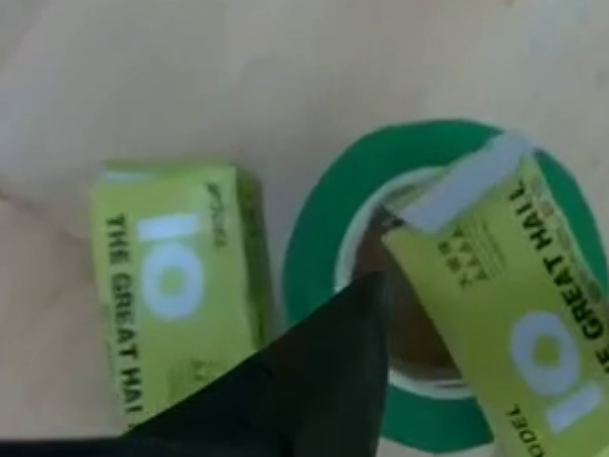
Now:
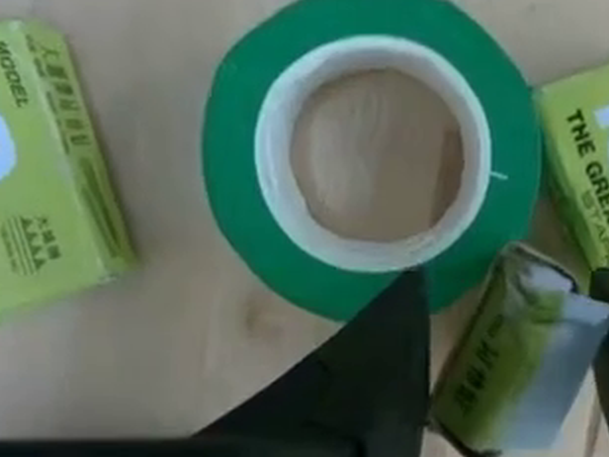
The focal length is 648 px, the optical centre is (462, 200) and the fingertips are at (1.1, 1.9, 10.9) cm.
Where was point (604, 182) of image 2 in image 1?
out of view
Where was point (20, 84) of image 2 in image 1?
[223, 227]
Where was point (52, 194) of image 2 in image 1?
[228, 343]
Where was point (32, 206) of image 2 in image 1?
[206, 351]
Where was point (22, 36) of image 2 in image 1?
[234, 182]
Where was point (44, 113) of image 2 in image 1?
[238, 261]
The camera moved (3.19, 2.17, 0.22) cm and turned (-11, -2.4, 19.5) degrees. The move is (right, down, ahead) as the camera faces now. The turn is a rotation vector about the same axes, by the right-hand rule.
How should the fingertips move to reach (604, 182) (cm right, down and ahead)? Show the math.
Match in image 1: out of view, so can't triangulate
Estimated depth ≈ 13.0 cm
Right of the camera = (x − centre x) × depth / focal length = (604 − 462) × 13.0 / 648 = 2.8 cm
Down from the camera = (y − centre y) × depth / focal length = (182 − 200) × 13.0 / 648 = -0.4 cm
Offset = (right, down, depth) − fingertips = (2.8, -0.4, 13.0) − (1.1, 1.9, 10.9) = (1.7, -2.3, 2.1) cm
Would closing now pinch that exact spot? no
